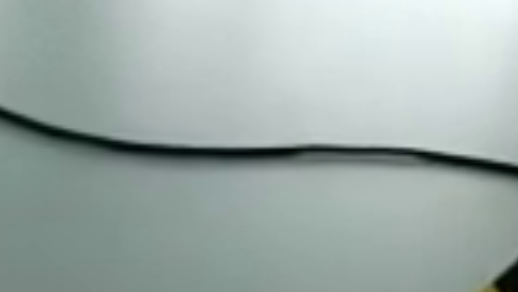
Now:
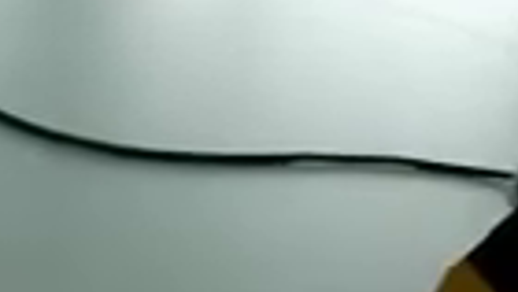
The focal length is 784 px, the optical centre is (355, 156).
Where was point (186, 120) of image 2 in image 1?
[189, 116]
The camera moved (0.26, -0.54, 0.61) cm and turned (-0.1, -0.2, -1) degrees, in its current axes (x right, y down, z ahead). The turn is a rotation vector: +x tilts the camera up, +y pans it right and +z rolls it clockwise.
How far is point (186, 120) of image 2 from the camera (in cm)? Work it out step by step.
Same point in image 1: (189, 116)
Lens distortion: small
Without the rotation = (189, 116) rotated by (0.1, 0.2, 1) degrees = (193, 112)
Shift in y = 112 - 120 = -8 px, too small to triangulate
Estimated depth ≈ 54.1 cm
